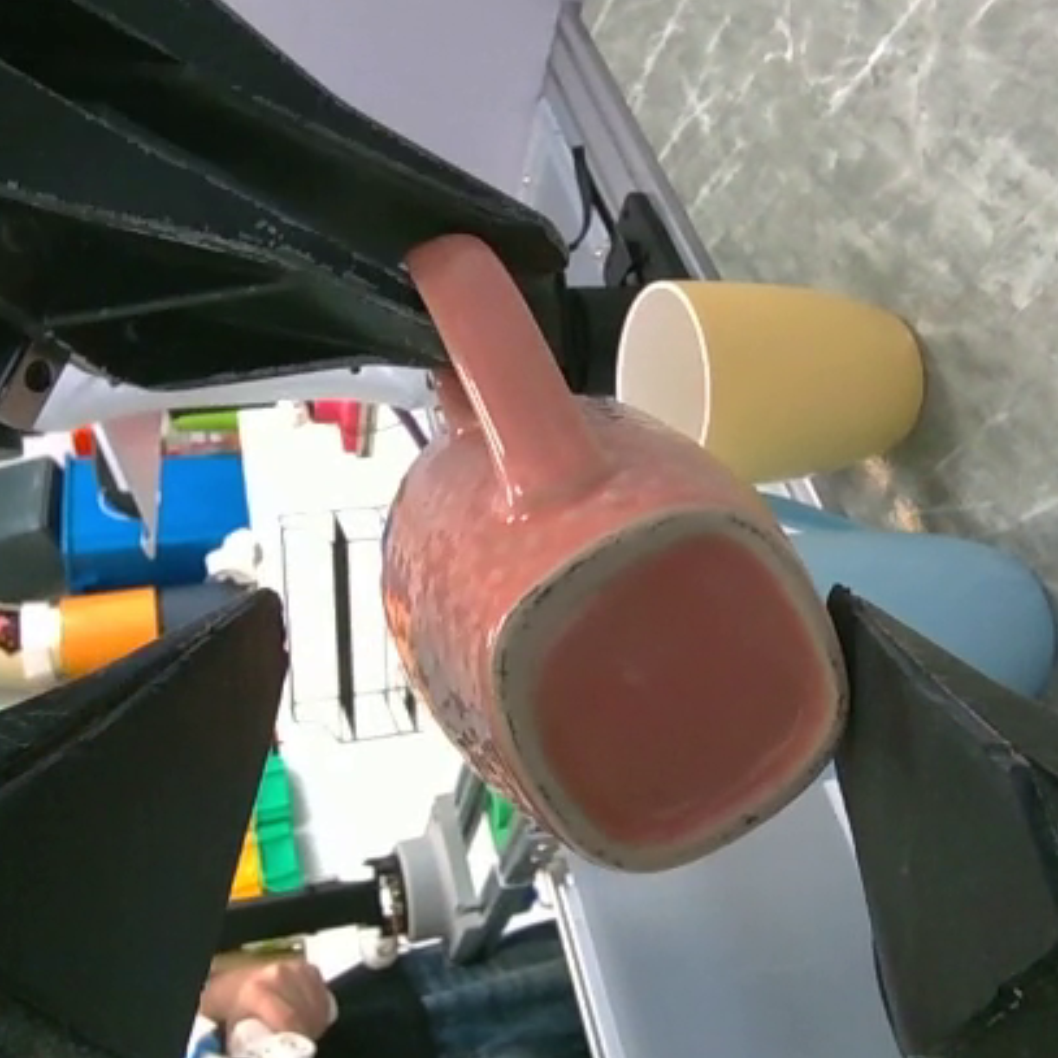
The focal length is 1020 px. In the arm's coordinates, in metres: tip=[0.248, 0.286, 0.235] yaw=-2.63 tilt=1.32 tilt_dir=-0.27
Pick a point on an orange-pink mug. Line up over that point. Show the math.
Orange-pink mug: at (612, 632)
Going straight down, the gripper lands at: (546, 612)
Gap right in the picture: about 0.029 m
Gap up in the picture: about 0.004 m
Picture right, in the arm's axes = (cos(yaw), sin(yaw)) = (cos(-2.63), sin(-2.63)) = (-0.872, -0.490)
Picture up, in the arm's axes = (-sin(yaw), cos(yaw)) = (0.490, -0.872)
Move = gap right * picture right + gap up * picture up = 0.029 * (-0.872, -0.490) + 0.004 * (0.490, -0.872) = (-0.023, -0.018) m
Goal = tip + move = (0.248, 0.286) + (-0.023, -0.018) = (0.225, 0.268) m
Length of the move = sqrt((-0.023)^2 + (-0.018)^2) = 0.029 m
Lined up before the move (within 0.02 m)? 0.029 >= 0.02, so no
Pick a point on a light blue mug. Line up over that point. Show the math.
Light blue mug: at (960, 593)
Going straight down, the gripper lands at: (546, 612)
Gap right in the picture: about -0.128 m (as if seen from straight overhead; perspective puts the point's pixel right of the landing spot)
Gap up in the picture: about -0.040 m
Picture right, in the arm's axes = (cos(yaw), sin(yaw)) = (cos(-2.63), sin(-2.63)) = (-0.872, -0.490)
Picture up, in the arm's axes = (-sin(yaw), cos(yaw)) = (0.490, -0.872)
Move = gap right * picture right + gap up * picture up = -0.128 * (-0.872, -0.490) + (-0.040) * (0.490, -0.872) = (0.092, 0.098) m
Goal = tip + move = (0.248, 0.286) + (0.092, 0.098) = (0.340, 0.384) m
Length of the move = sqrt(0.092^2 + 0.098^2) = 0.134 m
Lined up before the move (within 0.02 m)? 0.134 >= 0.02, so no
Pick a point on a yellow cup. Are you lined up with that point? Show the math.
Yellow cup: at (791, 380)
Going straight down, the gripper lands at: (546, 612)
Gap right in the picture: about -0.184 m (as if seen from straight overhead; perspective puts the point's pixel right of the landing spot)
Gap up in the picture: about 0.029 m
Picture right, in the arm's axes = (cos(yaw), sin(yaw)) = (cos(-2.63), sin(-2.63)) = (-0.872, -0.490)
Picture up, in the arm's axes = (-sin(yaw), cos(yaw)) = (0.490, -0.872)
Move = gap right * picture right + gap up * picture up = -0.184 * (-0.872, -0.490) + 0.029 * (0.490, -0.872) = (0.175, 0.065) m
Goal = tip + move = (0.248, 0.286) + (0.175, 0.065) = (0.423, 0.351) m
Length of the move = sqrt(0.175^2 + 0.065^2) = 0.187 m
Lined up (within 0.02 m)? 0.187 >= 0.02, so no
